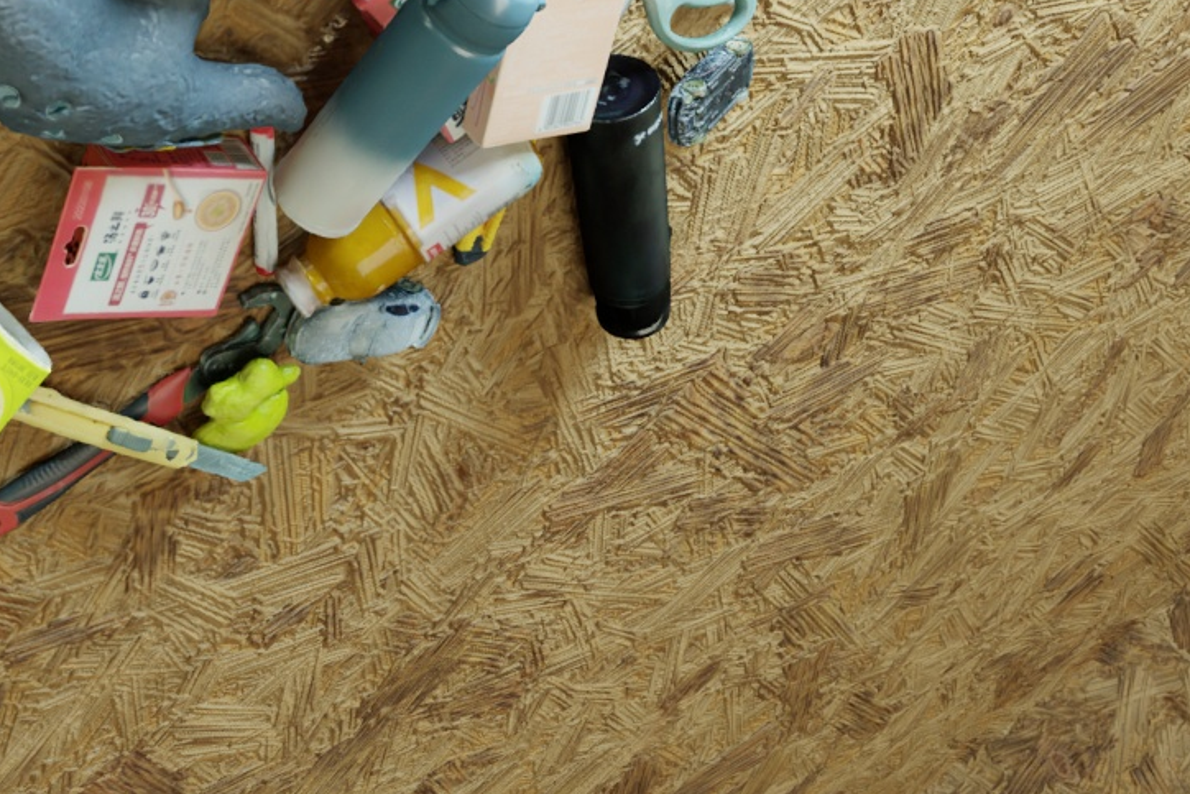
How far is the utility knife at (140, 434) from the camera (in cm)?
101.4
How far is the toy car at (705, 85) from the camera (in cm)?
108.3
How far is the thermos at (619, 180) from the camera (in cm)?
111.0
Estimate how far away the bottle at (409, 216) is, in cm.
99.7
